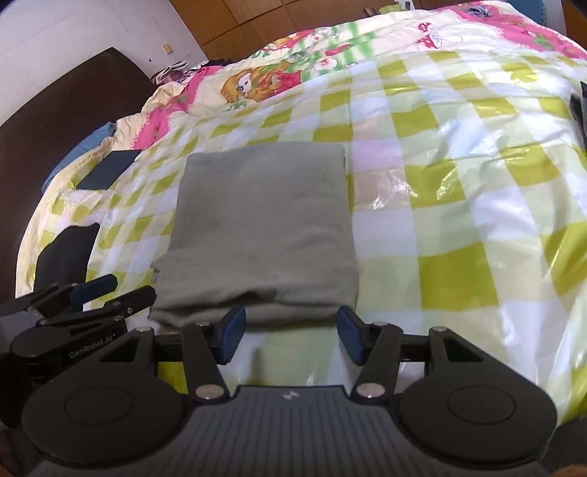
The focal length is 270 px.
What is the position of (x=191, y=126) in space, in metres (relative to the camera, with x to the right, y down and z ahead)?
(-0.242, -0.297, 0.606)

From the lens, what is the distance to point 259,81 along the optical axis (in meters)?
0.65

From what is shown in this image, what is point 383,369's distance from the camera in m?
0.06

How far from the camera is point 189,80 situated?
1.18 meters

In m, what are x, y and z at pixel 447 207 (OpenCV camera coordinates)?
(0.135, -0.032, 0.204)

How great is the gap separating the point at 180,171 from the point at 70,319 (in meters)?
0.39

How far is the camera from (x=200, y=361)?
0.07m

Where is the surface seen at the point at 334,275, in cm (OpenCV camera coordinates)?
(3.1, 2.1, 18.3)

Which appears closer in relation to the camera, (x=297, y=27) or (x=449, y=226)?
(x=449, y=226)

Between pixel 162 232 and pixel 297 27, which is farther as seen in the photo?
pixel 297 27

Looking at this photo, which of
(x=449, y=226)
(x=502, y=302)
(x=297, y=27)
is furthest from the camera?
(x=297, y=27)

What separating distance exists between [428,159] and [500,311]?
17.6 cm

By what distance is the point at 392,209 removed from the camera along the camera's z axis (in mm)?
228

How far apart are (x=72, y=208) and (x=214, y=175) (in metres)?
0.65

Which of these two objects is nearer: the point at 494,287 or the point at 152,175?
the point at 494,287

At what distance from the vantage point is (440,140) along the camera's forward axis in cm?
25.0

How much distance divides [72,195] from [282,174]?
0.76 meters

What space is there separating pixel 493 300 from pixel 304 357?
5.08 inches

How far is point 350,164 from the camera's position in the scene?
0.930 ft

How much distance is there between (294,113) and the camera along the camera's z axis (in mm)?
427

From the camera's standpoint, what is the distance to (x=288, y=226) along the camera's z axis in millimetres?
232

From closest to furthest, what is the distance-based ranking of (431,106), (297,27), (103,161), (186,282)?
(186,282) → (431,106) → (103,161) → (297,27)

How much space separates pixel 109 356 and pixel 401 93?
434mm
